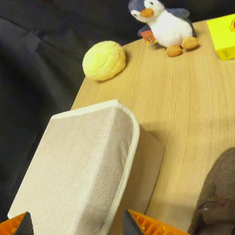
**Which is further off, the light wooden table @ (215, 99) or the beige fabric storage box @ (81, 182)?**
light wooden table

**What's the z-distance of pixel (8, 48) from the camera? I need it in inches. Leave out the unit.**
36.9

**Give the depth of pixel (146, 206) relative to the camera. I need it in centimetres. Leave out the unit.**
31.9

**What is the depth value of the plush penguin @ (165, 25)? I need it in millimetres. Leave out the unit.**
484

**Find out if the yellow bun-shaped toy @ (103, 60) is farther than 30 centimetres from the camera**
yes

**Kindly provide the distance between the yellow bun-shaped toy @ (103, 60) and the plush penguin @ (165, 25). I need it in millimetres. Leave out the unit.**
266

